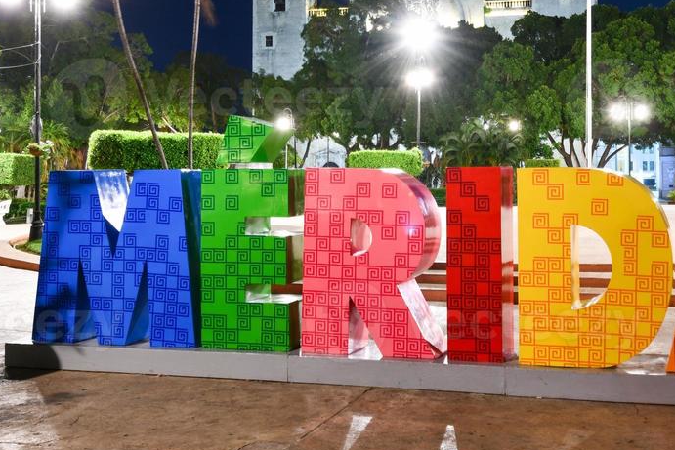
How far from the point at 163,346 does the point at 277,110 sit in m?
46.8

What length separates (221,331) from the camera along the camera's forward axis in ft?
22.7

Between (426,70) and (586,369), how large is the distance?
3224 centimetres

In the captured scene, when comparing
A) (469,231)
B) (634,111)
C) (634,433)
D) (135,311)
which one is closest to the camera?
(634,433)

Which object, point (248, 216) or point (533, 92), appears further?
point (533, 92)

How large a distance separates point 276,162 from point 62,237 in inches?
82.3

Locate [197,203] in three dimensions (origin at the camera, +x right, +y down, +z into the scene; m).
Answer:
(-1.16, -0.20, 7.05)

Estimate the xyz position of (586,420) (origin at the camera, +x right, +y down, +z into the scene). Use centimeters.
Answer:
(165, 128, 541)

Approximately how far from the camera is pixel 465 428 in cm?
533

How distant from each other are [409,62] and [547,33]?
8836mm

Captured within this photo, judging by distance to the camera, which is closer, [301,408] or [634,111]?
[301,408]

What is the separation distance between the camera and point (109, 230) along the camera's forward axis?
716cm

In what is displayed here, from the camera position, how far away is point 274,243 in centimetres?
667

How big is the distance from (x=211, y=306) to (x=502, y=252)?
8.04 feet

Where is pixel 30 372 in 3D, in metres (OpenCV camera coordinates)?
(-2.53, 1.20, 7.25)

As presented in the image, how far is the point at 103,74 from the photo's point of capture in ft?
157

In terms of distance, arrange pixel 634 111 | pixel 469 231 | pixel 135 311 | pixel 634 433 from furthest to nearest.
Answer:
pixel 634 111, pixel 135 311, pixel 469 231, pixel 634 433

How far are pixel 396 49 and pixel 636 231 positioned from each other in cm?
4828

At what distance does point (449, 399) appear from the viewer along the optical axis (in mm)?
6012

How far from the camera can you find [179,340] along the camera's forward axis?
7.03 meters

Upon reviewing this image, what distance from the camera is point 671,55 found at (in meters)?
38.7

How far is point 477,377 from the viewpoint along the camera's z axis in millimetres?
6157

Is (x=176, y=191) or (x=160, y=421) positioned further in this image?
(x=176, y=191)
